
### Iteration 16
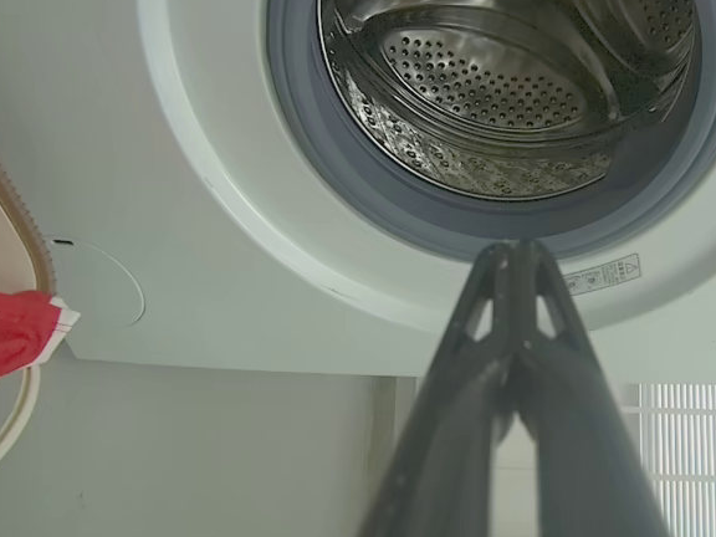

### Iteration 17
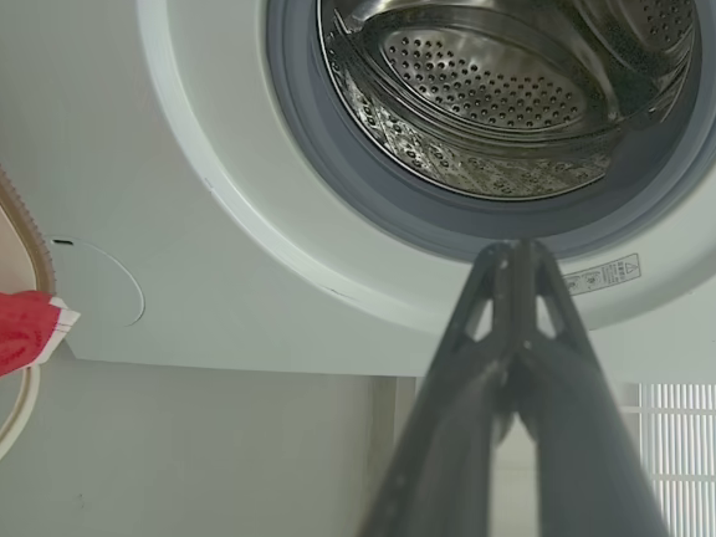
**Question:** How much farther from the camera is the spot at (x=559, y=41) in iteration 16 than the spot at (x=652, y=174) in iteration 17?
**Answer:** 11.5 inches.

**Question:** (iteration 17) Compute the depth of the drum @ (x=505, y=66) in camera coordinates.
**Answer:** 30.4 inches.

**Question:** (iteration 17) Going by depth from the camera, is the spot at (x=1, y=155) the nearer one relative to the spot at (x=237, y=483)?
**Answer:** Yes.

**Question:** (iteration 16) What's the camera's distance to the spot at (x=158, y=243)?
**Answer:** 23.3 inches.

